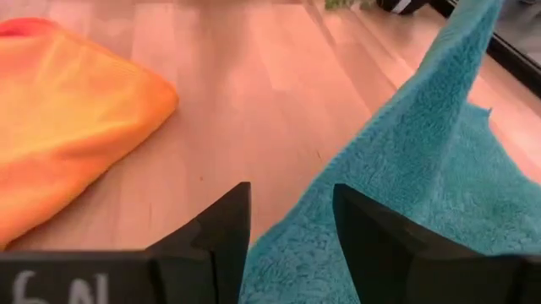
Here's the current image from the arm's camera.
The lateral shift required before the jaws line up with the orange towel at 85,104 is 15cm to the left.
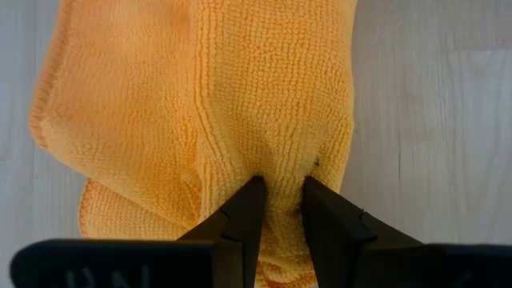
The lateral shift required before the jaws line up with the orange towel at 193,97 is 3cm to the left.
